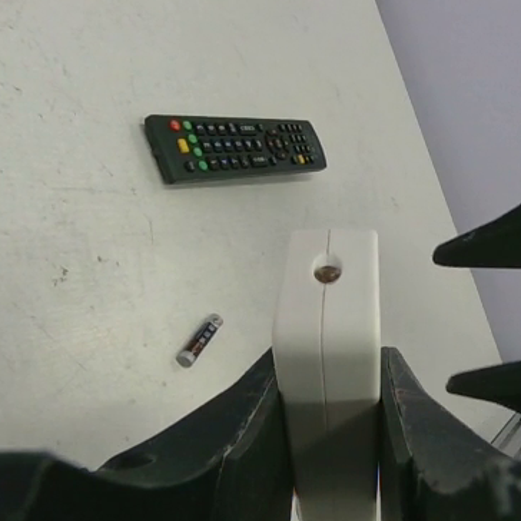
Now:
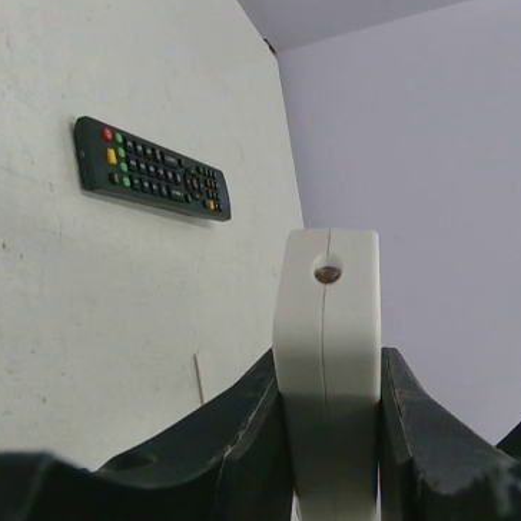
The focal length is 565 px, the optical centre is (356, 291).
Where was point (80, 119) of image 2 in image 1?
[147, 119]
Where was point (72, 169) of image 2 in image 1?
[151, 168]
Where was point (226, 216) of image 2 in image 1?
[322, 165]
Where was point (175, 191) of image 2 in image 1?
[257, 158]
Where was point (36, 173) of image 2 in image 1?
[117, 184]
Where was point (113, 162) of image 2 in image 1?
[186, 151]
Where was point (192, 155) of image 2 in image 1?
[272, 114]
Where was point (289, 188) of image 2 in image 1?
[401, 108]
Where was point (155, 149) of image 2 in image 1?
[228, 123]
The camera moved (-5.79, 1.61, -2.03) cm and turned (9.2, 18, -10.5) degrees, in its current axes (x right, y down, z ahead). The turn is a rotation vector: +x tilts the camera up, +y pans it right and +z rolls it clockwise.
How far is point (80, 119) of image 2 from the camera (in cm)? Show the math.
In image 1: (147, 119)
Lens distortion: small
With the camera's turn undone = (147, 119) rotated by (-9.2, -18, 10.5) degrees = (-39, 136)
Shift in x = -39 - 80 = -119 px
Pixels from centre = -39 - 356 = -395 px
Depth = (focal length * move right - pixels from centre * move ahead) / shift = (565 * (-5.79) - (-395) * (-2.03)) / (-119) = (-3271.35 - 801.85) / (-119) = -4073.2 / (-119) = 34.2 cm
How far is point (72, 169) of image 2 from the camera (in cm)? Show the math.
In image 1: (151, 168)
Lens distortion: small
With the camera's turn undone = (151, 168) rotated by (-9.2, -18, 10.5) degrees = (-49, 189)
Shift in x = -49 - 72 = -121 px
Pixels from centre = -49 - 356 = -405 px
Depth = (focal length * move right - pixels from centre * move ahead) / shift = (565 * (-5.79) - (-405) * (-2.03)) / (-121) = (-3271.35 - 822.15) / (-121) = -4093.5 / (-121) = 33.8 cm
